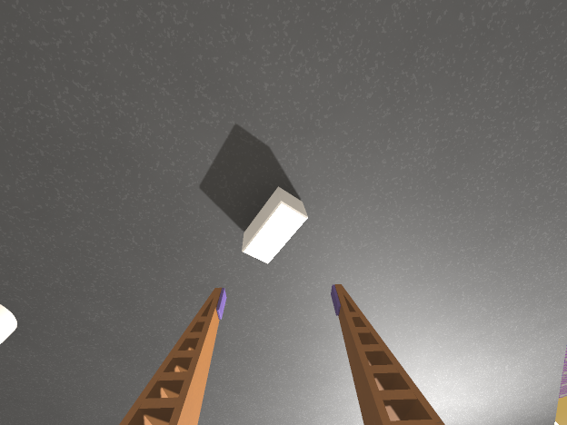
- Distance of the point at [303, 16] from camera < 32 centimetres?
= yes
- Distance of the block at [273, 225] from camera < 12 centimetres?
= no
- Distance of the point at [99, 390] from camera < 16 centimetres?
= no
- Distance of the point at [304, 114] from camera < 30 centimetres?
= yes
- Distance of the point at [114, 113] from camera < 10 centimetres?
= no
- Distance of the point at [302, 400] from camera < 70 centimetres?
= yes
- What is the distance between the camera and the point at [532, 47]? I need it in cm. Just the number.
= 18.7
